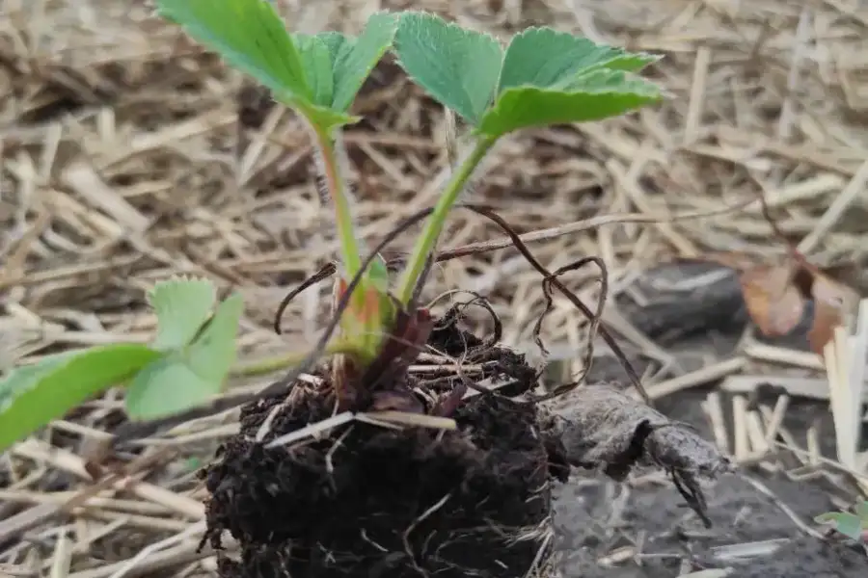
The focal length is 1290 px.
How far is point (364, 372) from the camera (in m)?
0.281
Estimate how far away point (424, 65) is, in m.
0.280
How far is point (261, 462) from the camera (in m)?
0.277
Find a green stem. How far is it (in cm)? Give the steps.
Pixel: (440, 219)
Edges: (399, 300), (486, 136)
Size in the image = √((486 - 399)² + (300 - 136)²) = 186 px
Real size ≈ 4.0 cm
Depth = focal length · real size / size in the image = 1290 · 4.0 / 186 = 27.7 cm
